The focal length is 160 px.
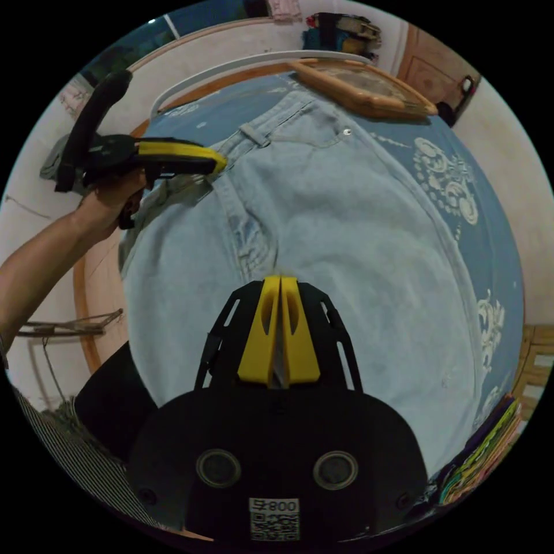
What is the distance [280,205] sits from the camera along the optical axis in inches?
8.70

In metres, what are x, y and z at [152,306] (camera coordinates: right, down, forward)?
(-0.191, 0.037, 0.200)

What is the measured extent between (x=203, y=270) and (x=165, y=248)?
3.10 inches

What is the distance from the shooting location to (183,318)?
20.3 cm

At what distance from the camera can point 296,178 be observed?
213mm

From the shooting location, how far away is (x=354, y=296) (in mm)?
212

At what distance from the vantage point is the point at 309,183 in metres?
0.213

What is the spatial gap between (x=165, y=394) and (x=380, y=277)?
1.282 feet

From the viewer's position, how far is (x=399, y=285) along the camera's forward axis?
20.5cm

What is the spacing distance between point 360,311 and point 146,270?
33.2 centimetres

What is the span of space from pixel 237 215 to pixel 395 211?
9.72 inches

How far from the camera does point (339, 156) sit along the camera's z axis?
212 mm

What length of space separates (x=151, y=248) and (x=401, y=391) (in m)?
0.484

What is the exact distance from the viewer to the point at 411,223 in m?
0.200

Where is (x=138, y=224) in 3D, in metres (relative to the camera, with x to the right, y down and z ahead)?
(-0.252, -0.104, 0.217)

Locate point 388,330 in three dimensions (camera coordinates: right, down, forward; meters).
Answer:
(0.168, 0.074, 0.205)

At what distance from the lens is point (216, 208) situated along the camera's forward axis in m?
0.225
